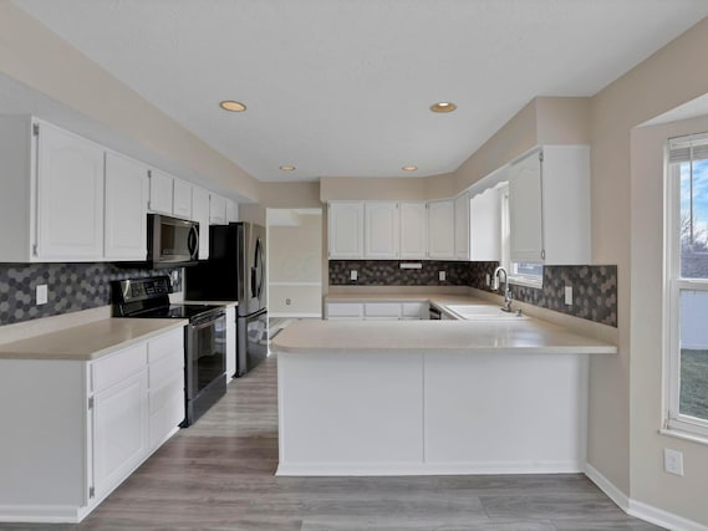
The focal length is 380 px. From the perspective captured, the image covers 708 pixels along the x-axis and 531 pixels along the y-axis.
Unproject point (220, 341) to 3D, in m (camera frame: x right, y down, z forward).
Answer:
(-1.28, 0.73, 3.71)

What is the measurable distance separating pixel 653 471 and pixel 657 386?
17.2 inches

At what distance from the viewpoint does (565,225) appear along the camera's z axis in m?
2.31

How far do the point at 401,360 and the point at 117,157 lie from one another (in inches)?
89.2

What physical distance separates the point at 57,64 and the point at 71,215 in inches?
33.0

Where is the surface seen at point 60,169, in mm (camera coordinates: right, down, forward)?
(-1608, -525, 2123)

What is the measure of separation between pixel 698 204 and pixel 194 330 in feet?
11.0

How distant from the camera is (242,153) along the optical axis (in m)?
3.59

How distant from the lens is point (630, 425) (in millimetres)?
1985

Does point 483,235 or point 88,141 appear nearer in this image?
point 88,141

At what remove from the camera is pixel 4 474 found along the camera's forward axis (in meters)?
1.96

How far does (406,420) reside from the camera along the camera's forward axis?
2303 millimetres

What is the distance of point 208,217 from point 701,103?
151 inches

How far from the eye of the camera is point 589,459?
2288 mm

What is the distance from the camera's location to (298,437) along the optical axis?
2320 mm

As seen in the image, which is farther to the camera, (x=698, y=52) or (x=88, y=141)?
(x=88, y=141)

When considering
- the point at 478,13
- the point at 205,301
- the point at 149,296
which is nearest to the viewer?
the point at 478,13

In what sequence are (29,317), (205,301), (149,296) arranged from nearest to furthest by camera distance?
(29,317)
(149,296)
(205,301)

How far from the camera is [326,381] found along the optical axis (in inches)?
90.7

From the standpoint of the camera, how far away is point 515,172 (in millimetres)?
2661

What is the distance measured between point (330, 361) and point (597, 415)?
63.0 inches

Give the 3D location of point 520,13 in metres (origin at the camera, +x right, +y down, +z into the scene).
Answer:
(0.66, -1.00, 1.51)

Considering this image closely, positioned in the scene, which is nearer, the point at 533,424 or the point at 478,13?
the point at 478,13
